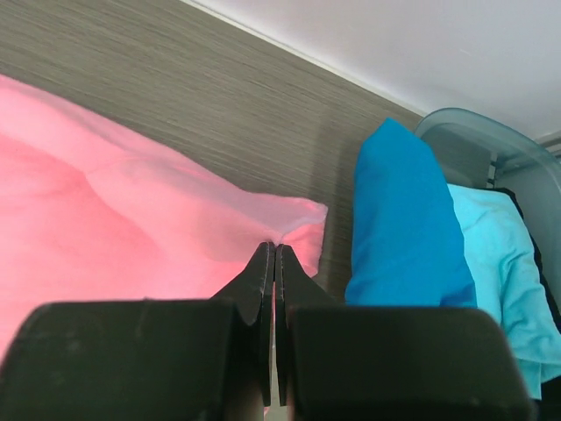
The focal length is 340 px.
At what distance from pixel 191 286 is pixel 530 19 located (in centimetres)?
40.9

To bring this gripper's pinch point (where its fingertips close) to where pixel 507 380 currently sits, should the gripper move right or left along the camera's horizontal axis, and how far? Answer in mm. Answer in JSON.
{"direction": "right", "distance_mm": 23}

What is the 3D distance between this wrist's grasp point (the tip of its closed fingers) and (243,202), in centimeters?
21.1

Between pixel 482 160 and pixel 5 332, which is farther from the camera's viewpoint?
pixel 482 160

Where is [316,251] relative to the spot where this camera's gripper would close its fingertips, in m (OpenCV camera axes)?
(0.040, 0.027, 0.225)

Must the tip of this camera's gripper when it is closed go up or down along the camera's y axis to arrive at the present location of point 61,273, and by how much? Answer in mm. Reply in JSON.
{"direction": "down", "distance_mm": 39}

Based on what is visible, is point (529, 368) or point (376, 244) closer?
point (376, 244)

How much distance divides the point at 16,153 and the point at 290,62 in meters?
0.304

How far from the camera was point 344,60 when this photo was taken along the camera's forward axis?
0.431 m

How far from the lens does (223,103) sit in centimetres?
38.5

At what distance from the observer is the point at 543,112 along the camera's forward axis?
43.2 cm

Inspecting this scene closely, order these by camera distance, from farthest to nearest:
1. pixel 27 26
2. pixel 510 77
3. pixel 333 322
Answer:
1. pixel 510 77
2. pixel 27 26
3. pixel 333 322

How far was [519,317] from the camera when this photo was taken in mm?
376

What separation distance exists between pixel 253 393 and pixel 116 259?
29.4 cm

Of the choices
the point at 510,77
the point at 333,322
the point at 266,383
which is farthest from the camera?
the point at 510,77

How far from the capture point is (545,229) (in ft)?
1.410

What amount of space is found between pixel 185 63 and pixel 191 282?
239mm

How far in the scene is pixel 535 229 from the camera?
17.28 inches

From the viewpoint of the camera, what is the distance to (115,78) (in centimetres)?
35.5

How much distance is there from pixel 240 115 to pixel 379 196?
186mm

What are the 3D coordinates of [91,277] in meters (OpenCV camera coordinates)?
(-0.174, 0.062, 0.312)

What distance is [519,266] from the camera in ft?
1.280

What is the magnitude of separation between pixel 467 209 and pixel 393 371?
415 millimetres

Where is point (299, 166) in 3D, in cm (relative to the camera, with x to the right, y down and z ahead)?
(2.0, -5.1, 40.1)

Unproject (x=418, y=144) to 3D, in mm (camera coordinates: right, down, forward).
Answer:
(125, -60, 313)

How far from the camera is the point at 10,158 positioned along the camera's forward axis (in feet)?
1.012
